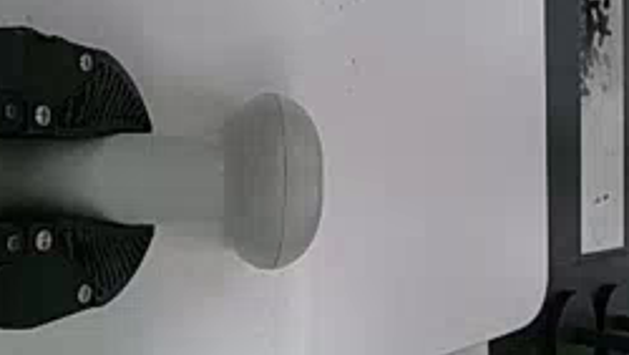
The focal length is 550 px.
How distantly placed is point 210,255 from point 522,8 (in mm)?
315

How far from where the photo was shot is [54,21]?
0.206 metres

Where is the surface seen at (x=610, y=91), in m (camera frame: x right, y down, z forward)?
(1.238, -0.359, 2.258)

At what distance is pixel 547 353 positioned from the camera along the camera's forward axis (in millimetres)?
1920

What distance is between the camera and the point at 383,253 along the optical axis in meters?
0.319

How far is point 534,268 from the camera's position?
1.401ft

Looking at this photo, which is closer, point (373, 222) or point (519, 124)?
point (373, 222)

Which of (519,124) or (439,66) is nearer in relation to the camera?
(439,66)

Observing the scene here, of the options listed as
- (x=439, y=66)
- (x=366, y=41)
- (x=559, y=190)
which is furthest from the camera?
(x=559, y=190)

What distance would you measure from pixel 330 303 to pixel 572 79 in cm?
204.7

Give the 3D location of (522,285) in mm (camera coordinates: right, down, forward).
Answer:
(158, 83, 414)

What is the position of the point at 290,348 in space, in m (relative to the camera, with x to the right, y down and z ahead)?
(-0.012, 0.086, 0.276)

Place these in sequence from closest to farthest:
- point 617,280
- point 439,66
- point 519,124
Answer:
point 439,66 < point 519,124 < point 617,280

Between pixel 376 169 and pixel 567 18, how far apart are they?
6.651 ft

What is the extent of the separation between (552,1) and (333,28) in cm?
194.5

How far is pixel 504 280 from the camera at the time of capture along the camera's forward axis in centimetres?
39.9

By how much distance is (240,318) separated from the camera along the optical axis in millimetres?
257

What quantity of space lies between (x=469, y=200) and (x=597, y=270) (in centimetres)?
210.9

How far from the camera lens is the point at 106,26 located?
0.716 ft

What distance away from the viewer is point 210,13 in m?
0.247

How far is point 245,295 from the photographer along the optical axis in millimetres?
259

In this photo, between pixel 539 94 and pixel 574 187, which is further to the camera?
pixel 574 187

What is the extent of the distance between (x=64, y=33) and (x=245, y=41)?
0.266 ft
